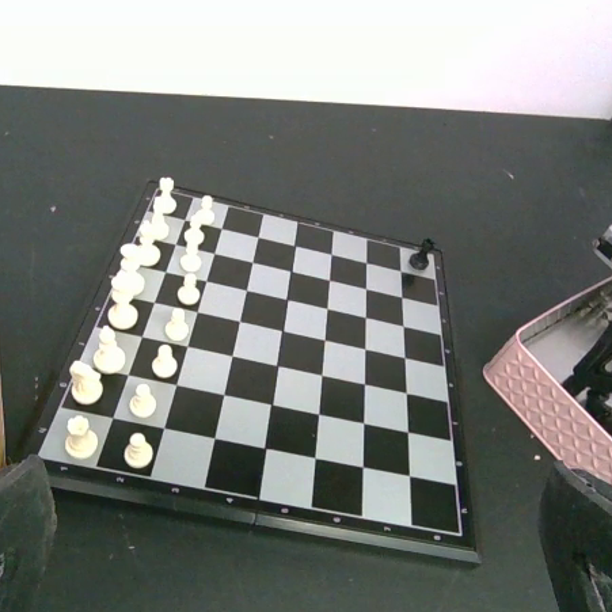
Give me the fingertip distance to the board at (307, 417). A rough figure will do.
Answer: 262 mm.
What's the forward offset of the pawn at (189, 293) from the fingertips along the tool axis? A rough figure will do.
Answer: 284 mm.
What side-to-side motion aligns the claw with the pawn at (189, 293)? A rough figure will do.
Answer: 82 mm left.
